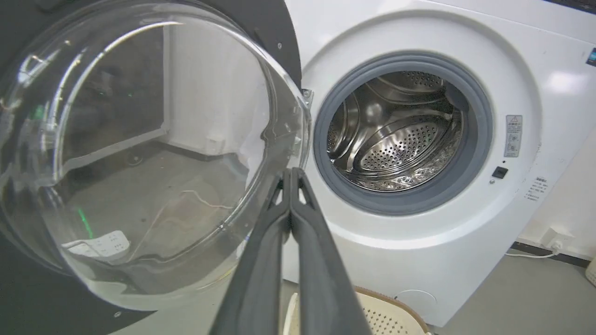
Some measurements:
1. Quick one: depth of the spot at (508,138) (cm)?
39.7 cm
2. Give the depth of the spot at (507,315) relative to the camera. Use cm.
68.2 cm
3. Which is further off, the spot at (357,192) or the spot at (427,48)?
the spot at (357,192)
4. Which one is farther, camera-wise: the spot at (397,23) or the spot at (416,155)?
the spot at (416,155)
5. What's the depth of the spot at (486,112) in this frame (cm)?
38.8 cm
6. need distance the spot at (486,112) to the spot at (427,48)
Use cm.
15.6 cm
